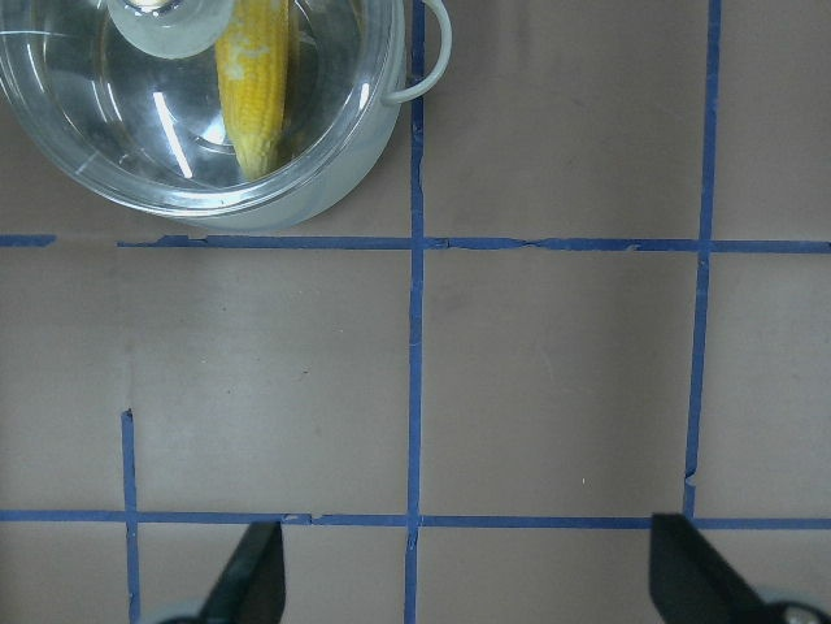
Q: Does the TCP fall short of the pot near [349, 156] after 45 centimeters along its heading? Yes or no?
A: No
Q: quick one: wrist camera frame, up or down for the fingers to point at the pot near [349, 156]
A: From the wrist cam's viewpoint, getting the tool on the pot near [349, 156] means going up.
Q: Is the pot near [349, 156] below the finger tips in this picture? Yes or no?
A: No.
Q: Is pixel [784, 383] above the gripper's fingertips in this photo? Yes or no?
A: Yes.
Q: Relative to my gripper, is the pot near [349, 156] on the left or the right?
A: Aligning the TCP with the pot near [349, 156] requires a shift to the left.
